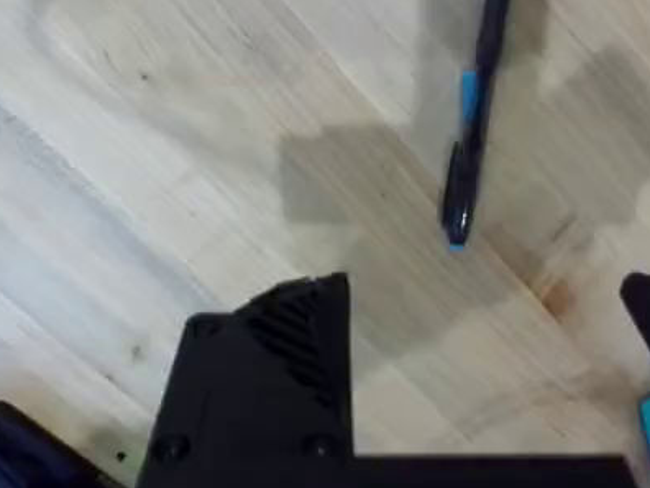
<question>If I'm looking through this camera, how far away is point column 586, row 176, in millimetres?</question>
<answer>~310 millimetres</answer>
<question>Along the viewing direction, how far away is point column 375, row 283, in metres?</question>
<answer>~0.339 metres</answer>
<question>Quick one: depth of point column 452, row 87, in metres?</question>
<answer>~0.296 metres</answer>
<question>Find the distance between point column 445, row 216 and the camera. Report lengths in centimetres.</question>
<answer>~31.9 centimetres</answer>
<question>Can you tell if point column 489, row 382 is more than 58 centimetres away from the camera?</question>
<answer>No</answer>
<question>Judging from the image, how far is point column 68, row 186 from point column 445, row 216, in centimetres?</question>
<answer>~20.2 centimetres</answer>
